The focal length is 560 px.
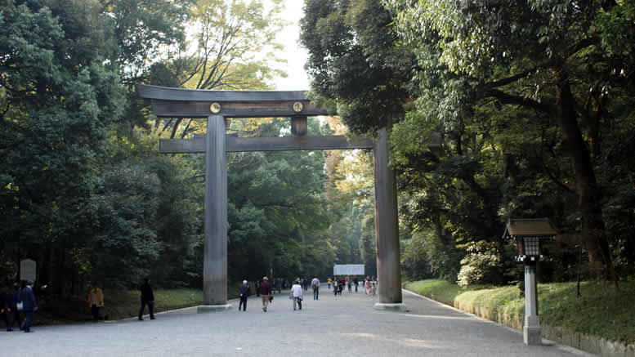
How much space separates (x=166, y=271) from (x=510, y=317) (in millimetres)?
16200

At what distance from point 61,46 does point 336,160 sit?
24.3 meters

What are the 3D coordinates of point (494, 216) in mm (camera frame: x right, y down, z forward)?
(6710, 1460, 21141)

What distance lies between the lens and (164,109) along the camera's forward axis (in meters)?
20.8

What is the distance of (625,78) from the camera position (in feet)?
31.7

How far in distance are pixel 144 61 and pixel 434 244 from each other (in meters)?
17.2

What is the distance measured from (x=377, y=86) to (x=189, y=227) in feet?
44.0

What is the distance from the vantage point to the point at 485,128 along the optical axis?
17.7m

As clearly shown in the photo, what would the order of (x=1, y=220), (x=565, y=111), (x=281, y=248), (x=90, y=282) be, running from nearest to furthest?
(x=565, y=111) → (x=1, y=220) → (x=90, y=282) → (x=281, y=248)

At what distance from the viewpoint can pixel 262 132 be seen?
126ft

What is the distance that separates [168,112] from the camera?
2080 centimetres

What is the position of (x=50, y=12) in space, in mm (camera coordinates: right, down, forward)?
(-7688, -4773, 16000)

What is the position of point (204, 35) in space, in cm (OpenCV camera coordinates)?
(-581, -737, 2864)

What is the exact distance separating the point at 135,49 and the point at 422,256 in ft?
67.0

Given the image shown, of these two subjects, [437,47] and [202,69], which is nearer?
[437,47]

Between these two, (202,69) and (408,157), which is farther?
(202,69)

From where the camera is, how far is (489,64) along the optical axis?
8891 millimetres

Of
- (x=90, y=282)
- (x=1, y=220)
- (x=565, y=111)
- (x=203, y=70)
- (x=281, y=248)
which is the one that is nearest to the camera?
(x=565, y=111)

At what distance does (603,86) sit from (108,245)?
45.6 feet

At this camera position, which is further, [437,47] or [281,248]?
[281,248]

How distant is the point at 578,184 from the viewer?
12.3 meters

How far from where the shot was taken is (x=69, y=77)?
651 inches

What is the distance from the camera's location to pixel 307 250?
4834cm
